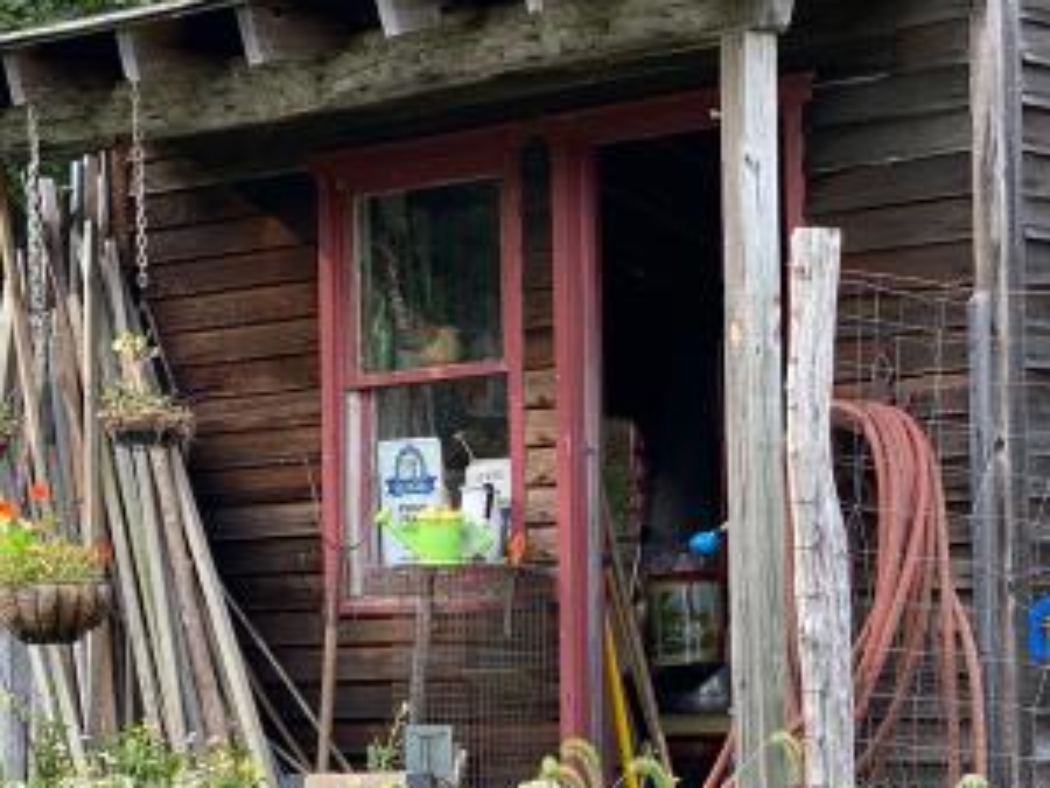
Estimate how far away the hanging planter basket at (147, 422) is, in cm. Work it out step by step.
Edges: (100, 415), (194, 421)
Actual size ≈ 35.4 cm
Size in pixels = √((194 − 100)² + (421 − 415)²) = 94 px
Focal length ≈ 2670 px
Depth = focal length × actual size / size in pixels = 2670 × 35.4 / 94 = 1005.5 cm
